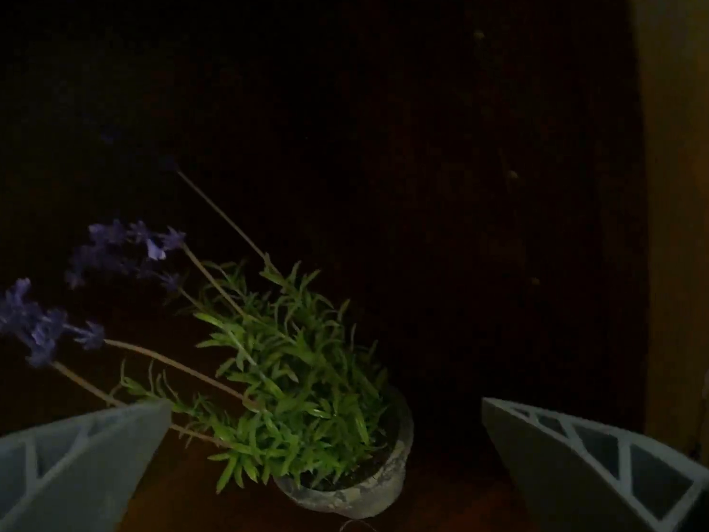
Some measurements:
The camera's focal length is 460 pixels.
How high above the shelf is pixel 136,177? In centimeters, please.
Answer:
21.8
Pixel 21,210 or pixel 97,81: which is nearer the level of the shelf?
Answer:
pixel 21,210
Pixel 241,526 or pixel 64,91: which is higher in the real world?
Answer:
pixel 64,91
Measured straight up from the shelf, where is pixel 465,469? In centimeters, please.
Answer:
0.0
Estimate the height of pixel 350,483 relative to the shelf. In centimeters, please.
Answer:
5.7
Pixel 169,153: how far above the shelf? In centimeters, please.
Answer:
21.9
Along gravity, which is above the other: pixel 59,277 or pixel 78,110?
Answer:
pixel 78,110
